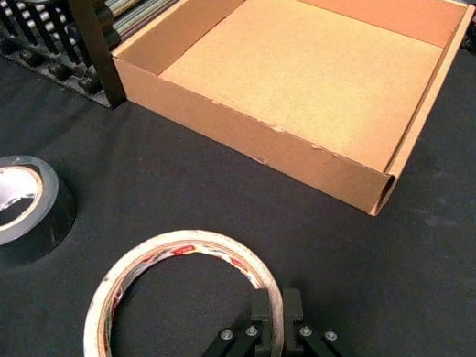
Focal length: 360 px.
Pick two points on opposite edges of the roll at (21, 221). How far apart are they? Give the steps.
True size ≈ 6.2 cm
Endpoints: (21, 156), (21, 264)
Size in pixels = 264 − 156 = 108 px
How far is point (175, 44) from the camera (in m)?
0.287
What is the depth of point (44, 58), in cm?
28.3
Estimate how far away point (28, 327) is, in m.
0.177
